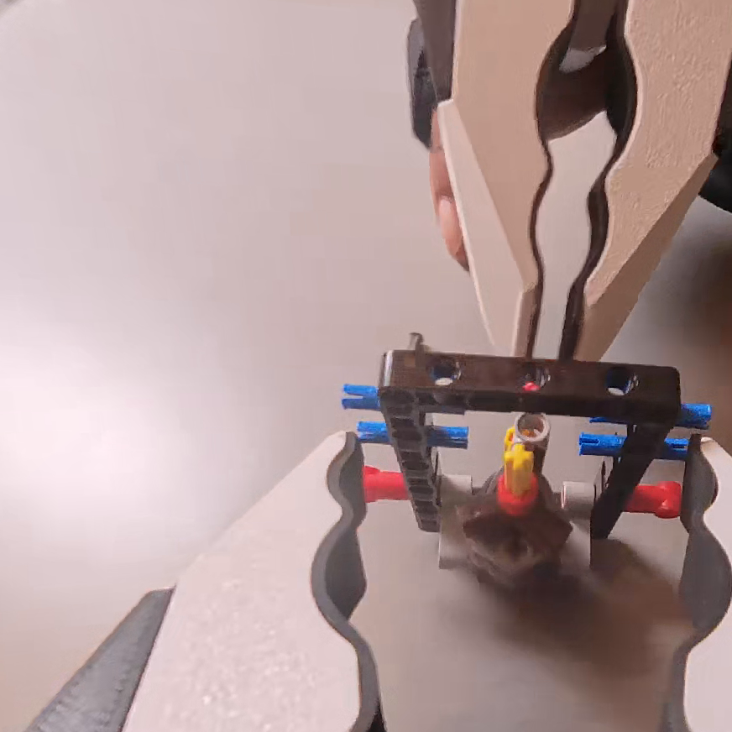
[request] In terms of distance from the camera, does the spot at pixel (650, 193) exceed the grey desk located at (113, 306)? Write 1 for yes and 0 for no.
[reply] 0
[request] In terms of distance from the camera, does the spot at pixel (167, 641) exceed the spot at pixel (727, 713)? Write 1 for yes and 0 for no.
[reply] 1
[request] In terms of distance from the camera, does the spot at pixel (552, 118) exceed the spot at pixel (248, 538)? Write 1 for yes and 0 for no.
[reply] 1
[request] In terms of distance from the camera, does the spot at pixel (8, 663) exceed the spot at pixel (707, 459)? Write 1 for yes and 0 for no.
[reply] 1
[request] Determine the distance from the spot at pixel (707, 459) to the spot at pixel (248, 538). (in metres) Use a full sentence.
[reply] Measured point to point, the spot at pixel (707, 459) and the spot at pixel (248, 538) are 0.078 m apart.
